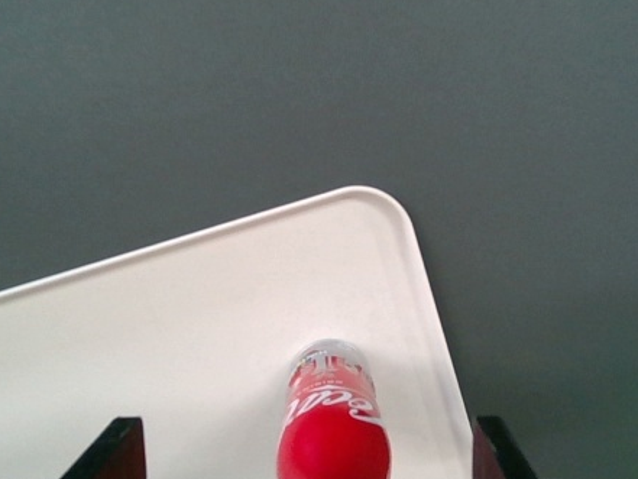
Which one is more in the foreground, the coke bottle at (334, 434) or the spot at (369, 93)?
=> the coke bottle at (334, 434)
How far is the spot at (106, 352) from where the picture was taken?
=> around 13.6 inches
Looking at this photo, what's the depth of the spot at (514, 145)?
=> around 13.4 inches
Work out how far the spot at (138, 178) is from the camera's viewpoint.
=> around 13.2 inches
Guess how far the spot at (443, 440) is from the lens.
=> around 14.2 inches
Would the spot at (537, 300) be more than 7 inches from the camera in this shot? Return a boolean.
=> true
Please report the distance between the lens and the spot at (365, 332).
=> around 13.7 inches
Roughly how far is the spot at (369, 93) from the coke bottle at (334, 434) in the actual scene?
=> around 8.1 inches
